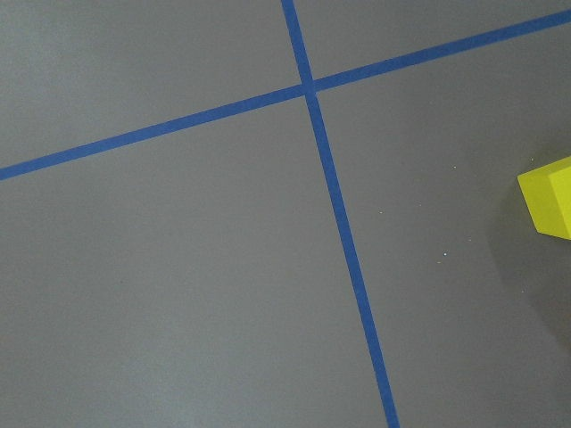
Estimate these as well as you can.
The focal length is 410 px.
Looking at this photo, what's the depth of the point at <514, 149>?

0.343 m

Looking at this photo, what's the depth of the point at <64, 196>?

0.371 m

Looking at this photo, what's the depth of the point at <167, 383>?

0.376 m

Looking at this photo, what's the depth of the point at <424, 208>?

0.351 m

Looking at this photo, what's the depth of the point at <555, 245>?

0.346 m

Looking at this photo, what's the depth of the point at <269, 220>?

0.360 m

